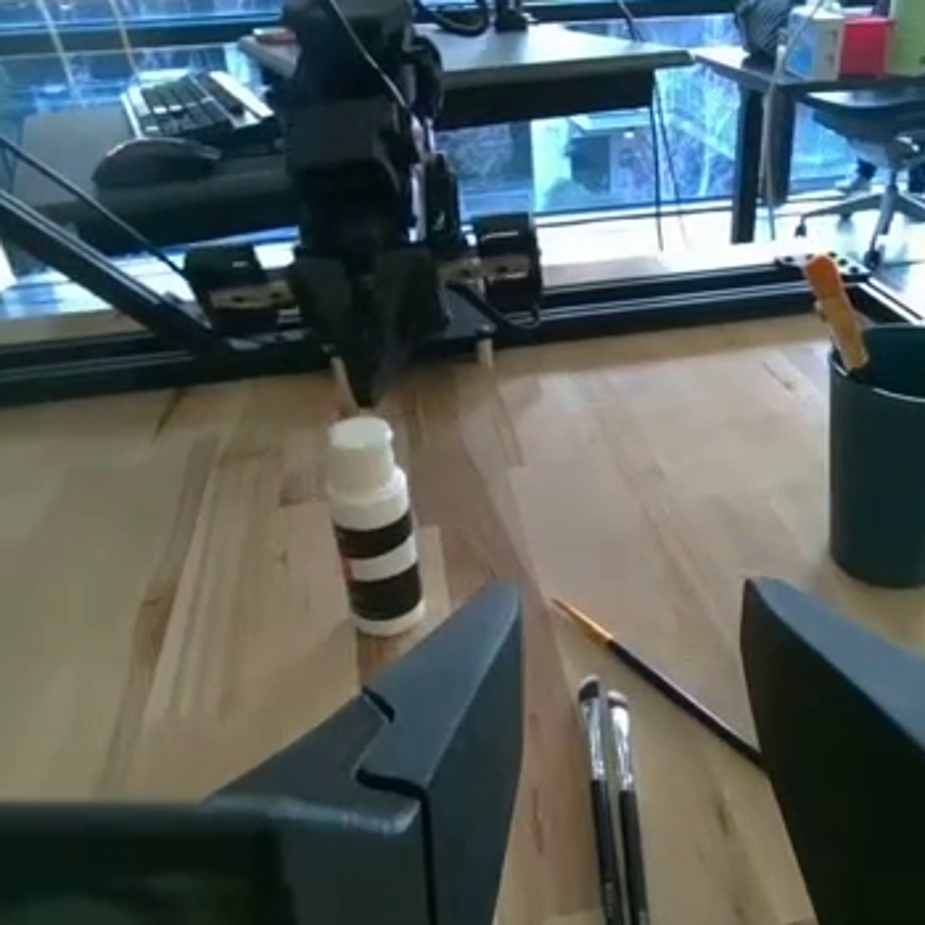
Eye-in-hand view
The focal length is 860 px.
Which direction word would mislead someone about where the white-capped bottle @ x=366, y=477 is relative to the dark cup, right or left?
1. left
2. right
Answer: 2
Coming at the dark cup from the side opposite the gripper: is that from the left or right in the image?
1. left
2. right
Answer: 2
